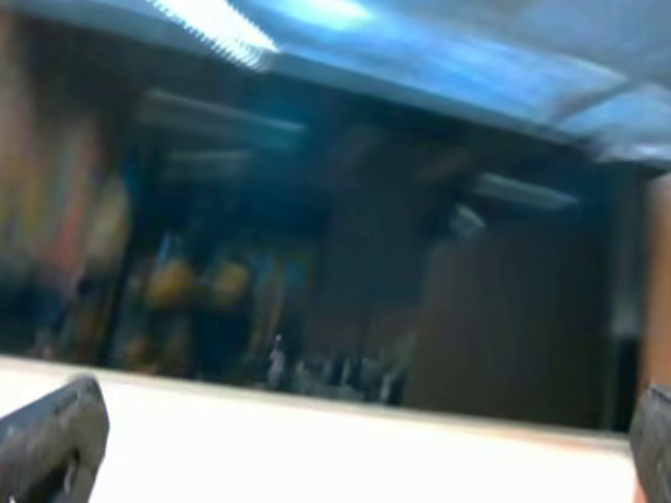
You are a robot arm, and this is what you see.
**For this image, determine the depth of the point at [181, 331]. Answer in meters.**
Its depth is about 1.73 m.

**At what distance from the camera does the point at [275, 321] appear in meters?**
That's 1.77 m.

**What depth would a depth sensor at the camera report for the point at [606, 339] in meters?**
The camera is 1.32 m from the point at [606, 339].

**Can you measure the point at [97, 160] to the point at [400, 214] in meters?**
Around 1.00 m.

